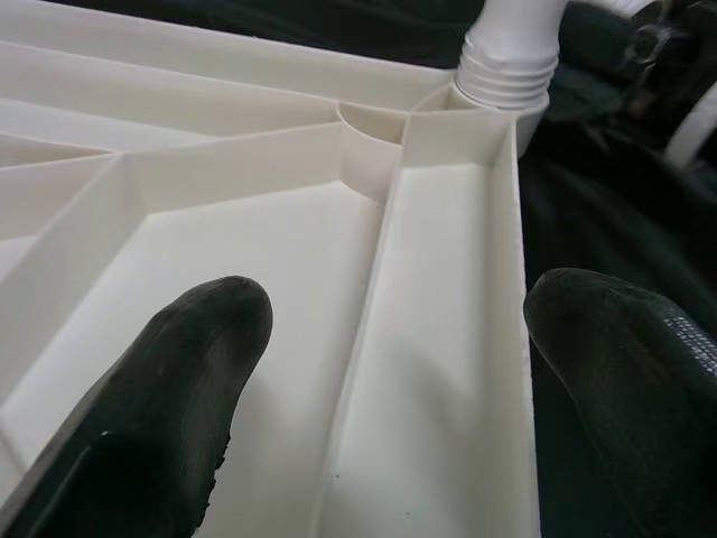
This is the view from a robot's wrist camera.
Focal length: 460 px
Straight-line distance, the surface at 546,342 to the surface at 102,263: 0.166 m.
The photo places the surface at 408,120 at a depth of 0.230 m.
Checking the surface at 201,463 against the surface at 546,342, the farther from the camera turns out to be the surface at 546,342.
The surface at 361,231 appears at a camera distance of 0.207 m.
The z-distance from the camera to the surface at 102,263 is 0.180 m.
From the viewpoint of this photo, the surface at 418,237 is 0.212 m away.
Looking through the camera, the surface at 145,100 is about 0.241 m away.
